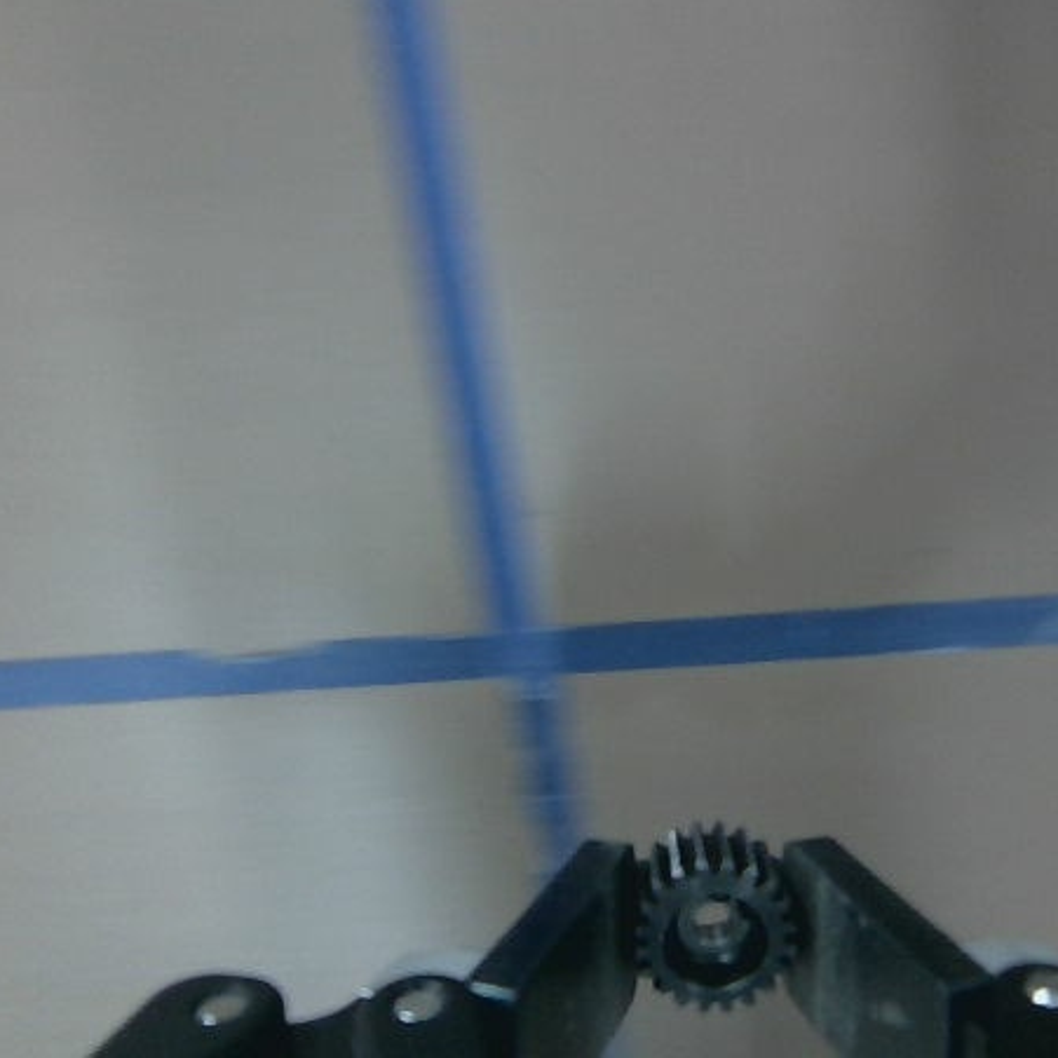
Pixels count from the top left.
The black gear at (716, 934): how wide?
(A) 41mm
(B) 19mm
(B)
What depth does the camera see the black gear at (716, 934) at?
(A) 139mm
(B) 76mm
(A)
